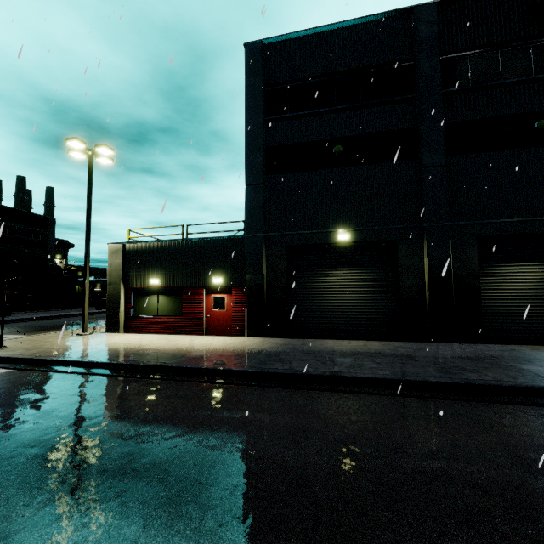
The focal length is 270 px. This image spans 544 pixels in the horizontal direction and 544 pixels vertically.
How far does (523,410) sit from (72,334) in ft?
57.5

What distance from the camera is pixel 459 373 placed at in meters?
7.03

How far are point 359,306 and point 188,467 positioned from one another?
33.3 ft

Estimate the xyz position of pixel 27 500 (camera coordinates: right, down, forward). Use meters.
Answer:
(-2.89, 2.70, 3.22)

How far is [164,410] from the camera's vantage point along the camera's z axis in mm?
5605

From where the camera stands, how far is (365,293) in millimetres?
12445

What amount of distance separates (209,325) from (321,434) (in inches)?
395

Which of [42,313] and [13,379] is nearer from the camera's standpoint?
[13,379]

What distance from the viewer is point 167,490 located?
336 centimetres

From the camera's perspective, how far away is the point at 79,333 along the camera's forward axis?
14.2 metres

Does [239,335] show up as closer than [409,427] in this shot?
No

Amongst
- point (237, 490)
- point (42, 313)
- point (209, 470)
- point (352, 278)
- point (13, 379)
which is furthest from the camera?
point (42, 313)

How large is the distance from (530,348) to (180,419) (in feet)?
40.0

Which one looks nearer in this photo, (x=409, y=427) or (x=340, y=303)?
(x=409, y=427)

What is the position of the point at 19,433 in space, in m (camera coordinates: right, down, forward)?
(-4.44, 2.83, 4.77)

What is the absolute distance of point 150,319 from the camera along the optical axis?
14.5m

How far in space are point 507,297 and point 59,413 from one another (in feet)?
50.0

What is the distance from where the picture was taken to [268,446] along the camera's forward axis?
428 centimetres

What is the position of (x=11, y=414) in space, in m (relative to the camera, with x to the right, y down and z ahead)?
(-5.29, 2.89, 5.52)

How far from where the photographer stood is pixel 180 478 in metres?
3.57

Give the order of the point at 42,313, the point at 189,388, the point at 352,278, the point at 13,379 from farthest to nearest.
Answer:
the point at 42,313
the point at 352,278
the point at 13,379
the point at 189,388

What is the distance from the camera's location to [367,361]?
27.2 feet

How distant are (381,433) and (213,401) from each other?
3.47m
